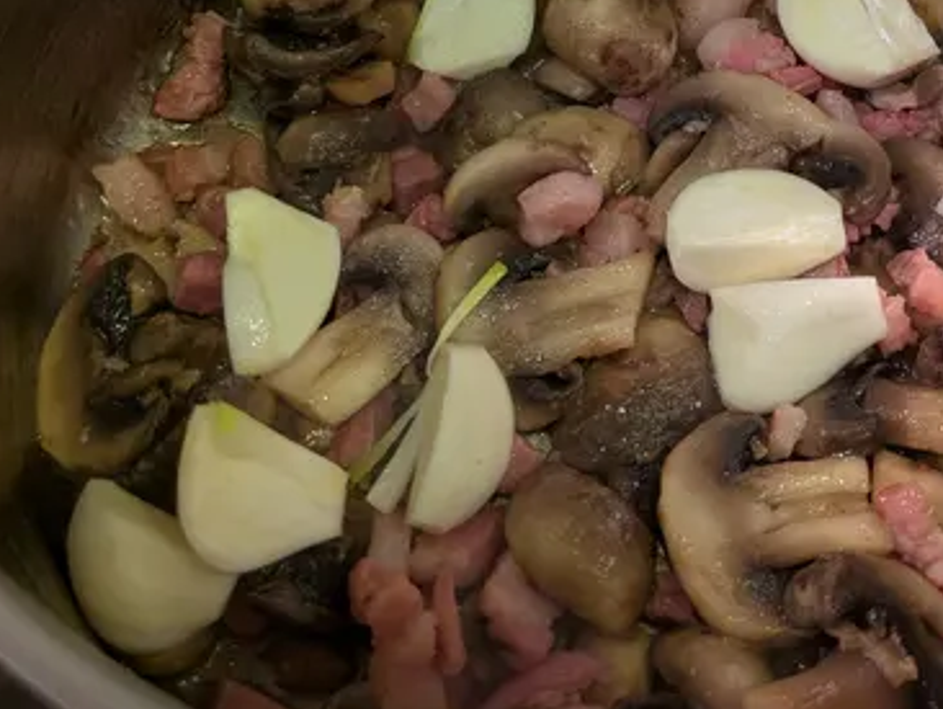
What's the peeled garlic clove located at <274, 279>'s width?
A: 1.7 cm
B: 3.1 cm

A

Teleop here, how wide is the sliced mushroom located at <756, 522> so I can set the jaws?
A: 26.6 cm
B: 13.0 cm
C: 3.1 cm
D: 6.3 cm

C

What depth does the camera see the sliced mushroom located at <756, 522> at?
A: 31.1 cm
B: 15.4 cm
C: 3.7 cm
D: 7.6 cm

A

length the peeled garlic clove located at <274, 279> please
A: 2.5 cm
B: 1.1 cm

A

